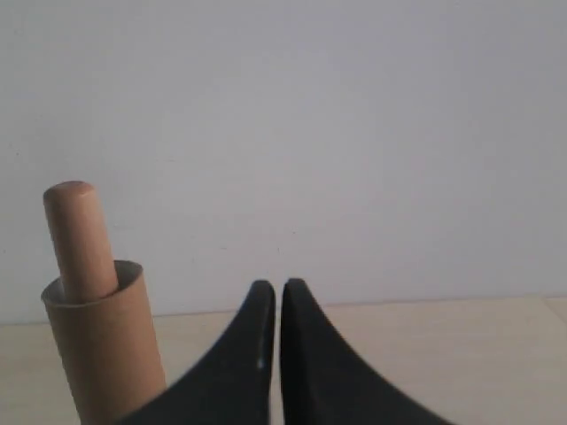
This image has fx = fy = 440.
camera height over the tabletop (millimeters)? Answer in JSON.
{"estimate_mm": 371}

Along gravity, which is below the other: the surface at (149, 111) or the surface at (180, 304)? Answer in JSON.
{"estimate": "surface at (180, 304)"}

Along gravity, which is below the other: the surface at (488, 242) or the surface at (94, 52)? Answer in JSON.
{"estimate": "surface at (488, 242)"}

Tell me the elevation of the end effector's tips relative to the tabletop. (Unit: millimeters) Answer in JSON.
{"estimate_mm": 302}

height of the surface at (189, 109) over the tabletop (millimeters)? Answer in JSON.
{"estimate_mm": 303}

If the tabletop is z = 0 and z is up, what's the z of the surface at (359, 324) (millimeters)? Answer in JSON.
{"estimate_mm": 0}

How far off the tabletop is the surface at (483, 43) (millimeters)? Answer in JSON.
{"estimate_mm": 350}

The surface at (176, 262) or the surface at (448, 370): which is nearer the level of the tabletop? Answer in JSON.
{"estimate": "surface at (448, 370)"}

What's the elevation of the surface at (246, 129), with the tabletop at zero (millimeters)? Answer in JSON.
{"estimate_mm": 272}

